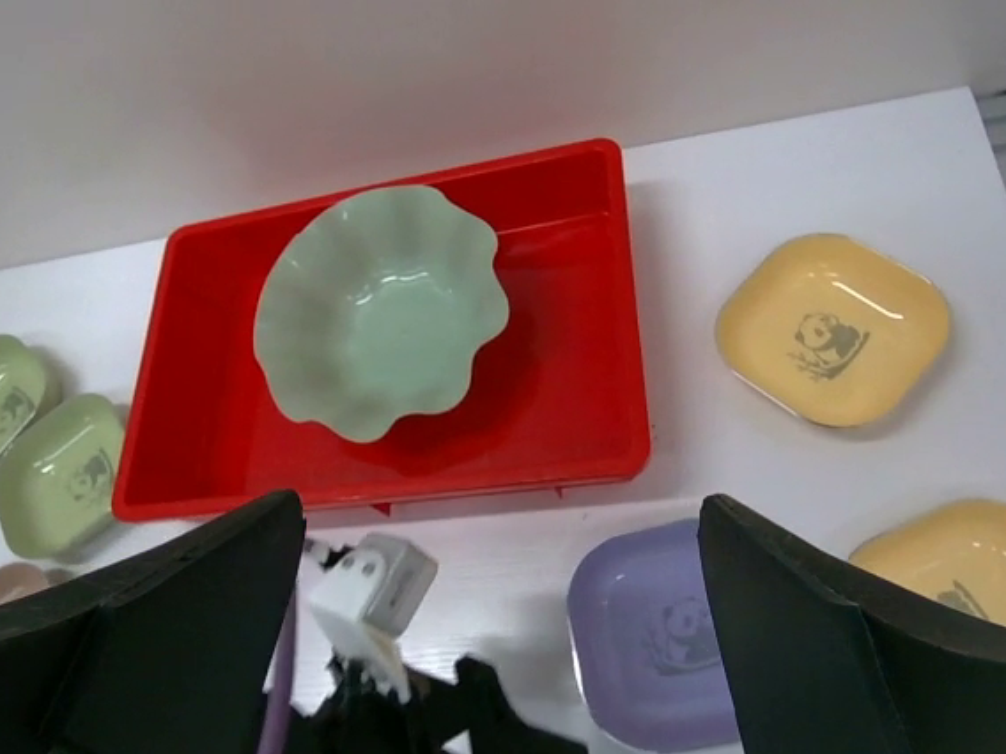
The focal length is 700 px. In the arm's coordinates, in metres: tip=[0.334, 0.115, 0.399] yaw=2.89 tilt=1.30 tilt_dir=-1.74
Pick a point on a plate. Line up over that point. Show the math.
Plate: pixel (643, 638)
Where the gripper would land: (670, 662)
Error right in the picture ≈ -0.017 m
Error up in the picture ≈ 0.016 m
Picture right, in the arm's axes = (cos(yaw), sin(yaw)) = (cos(2.89), sin(2.89)) = (-0.969, 0.249)
Picture up, in the arm's axes = (-sin(yaw), cos(yaw)) = (-0.249, -0.969)
Move = error right × picture right + error up × picture up = -0.017 × (-0.969, 0.249) + 0.016 × (-0.249, -0.969) = (0.012, -0.020) m
Target = tip + move = (0.334, 0.115) + (0.012, -0.020) = (0.346, 0.095) m
Length of the move = √(0.012² + (-0.020)²) = 0.023 m
Lined up before the move (within 0.02 m)? 0.023 ≥ 0.02, so no
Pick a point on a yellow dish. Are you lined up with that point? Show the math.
Yellow dish: pixel (987, 558)
Where the gripper would land: (670, 662)
Error right in the picture ≈ 0.209 m
Error up in the picture ≈ 0.059 m
Picture right, in the arm's axes = (cos(yaw), sin(yaw)) = (cos(2.89), sin(2.89)) = (-0.969, 0.249)
Picture up, in the arm's axes = (-sin(yaw), cos(yaw)) = (-0.249, -0.969)
Move = error right × picture right + error up × picture up = 0.209 × (-0.969, 0.249) + 0.059 × (-0.249, -0.969) = (-0.217, -0.005) m
Target = tip + move = (0.334, 0.115) + (-0.217, -0.005) = (0.117, 0.110) m
Length of the move = √((-0.217)² + (-0.005)²) = 0.217 m
Lined up (within 0.02 m)? 0.217 ≥ 0.02, so no
